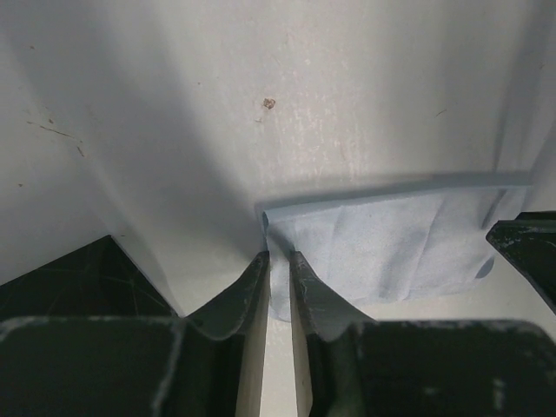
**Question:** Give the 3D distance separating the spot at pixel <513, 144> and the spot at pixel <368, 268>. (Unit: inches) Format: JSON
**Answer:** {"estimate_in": 3.5}

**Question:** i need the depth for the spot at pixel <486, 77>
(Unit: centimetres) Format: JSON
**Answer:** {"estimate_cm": 13.8}

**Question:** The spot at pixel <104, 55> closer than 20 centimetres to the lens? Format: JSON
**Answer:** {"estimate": true}

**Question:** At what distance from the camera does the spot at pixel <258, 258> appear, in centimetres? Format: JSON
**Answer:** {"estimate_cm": 13.2}

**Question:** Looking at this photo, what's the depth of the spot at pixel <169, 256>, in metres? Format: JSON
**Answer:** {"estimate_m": 0.139}

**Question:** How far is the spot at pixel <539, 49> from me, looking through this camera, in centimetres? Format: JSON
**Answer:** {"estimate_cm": 13.9}

